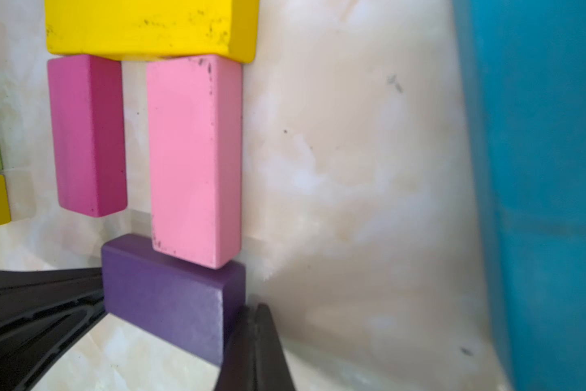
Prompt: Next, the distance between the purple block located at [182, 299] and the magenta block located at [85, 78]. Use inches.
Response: 3.4

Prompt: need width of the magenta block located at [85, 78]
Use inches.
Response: 1.2

